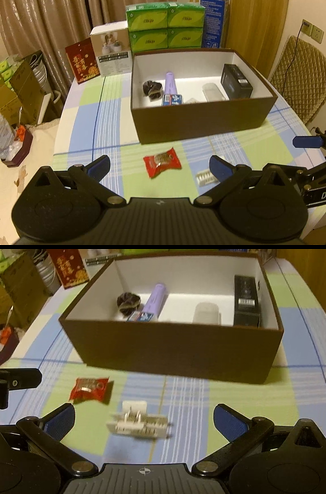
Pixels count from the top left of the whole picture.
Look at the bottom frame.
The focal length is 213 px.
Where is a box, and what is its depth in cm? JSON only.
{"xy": [173, 351], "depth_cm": 30.4}
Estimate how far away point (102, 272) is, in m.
0.444
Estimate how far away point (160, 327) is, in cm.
27.3
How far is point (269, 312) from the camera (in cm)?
27.9
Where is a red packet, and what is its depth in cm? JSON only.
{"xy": [89, 388], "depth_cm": 34.4}
